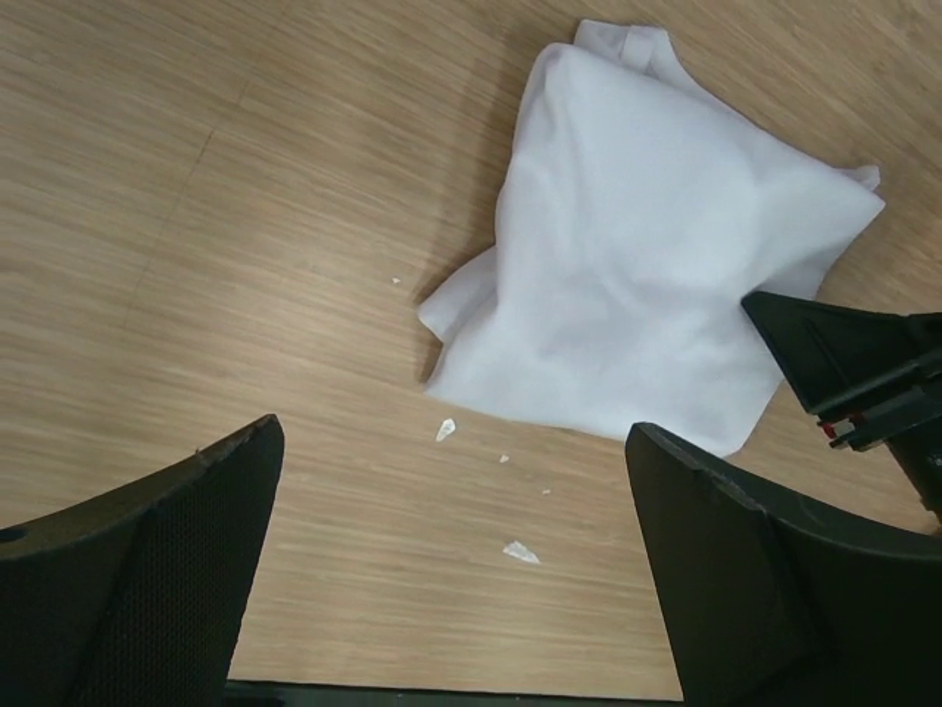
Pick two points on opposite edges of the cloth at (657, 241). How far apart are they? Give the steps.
Real size: about 18.4 cm
Edges: (570, 428), (723, 103)
Size in pixels = sqrt((723 - 570)^2 + (428 - 103)^2) = 359 px
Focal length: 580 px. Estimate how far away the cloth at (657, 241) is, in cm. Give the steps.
Distance = focal length * real size / size in pixels = 580 * 18.4 / 359 = 29.7 cm
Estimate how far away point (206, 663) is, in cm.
10.4
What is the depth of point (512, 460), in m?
0.37
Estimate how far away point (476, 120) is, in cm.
27.4
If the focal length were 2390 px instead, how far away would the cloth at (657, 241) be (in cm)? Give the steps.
Distance = focal length * real size / size in pixels = 2390 * 18.4 / 359 = 122.5 cm
